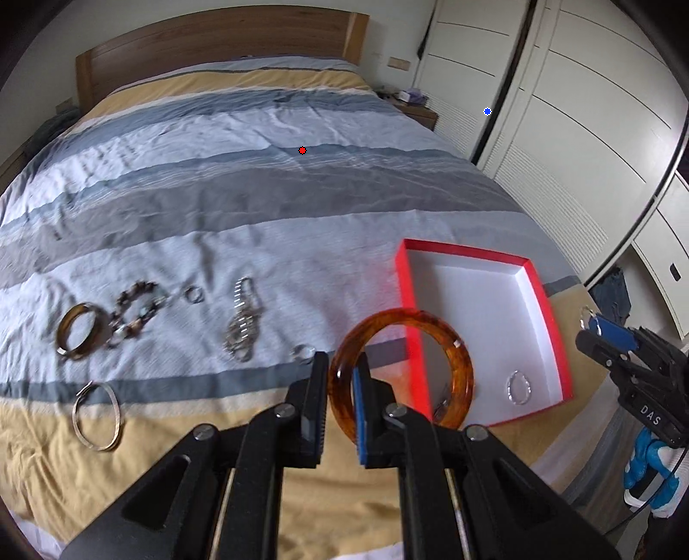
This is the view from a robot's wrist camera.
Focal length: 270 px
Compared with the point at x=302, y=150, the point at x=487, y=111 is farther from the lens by fifty-seven centimetres.
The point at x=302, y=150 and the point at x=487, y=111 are one hundred twenty-six centimetres apart.
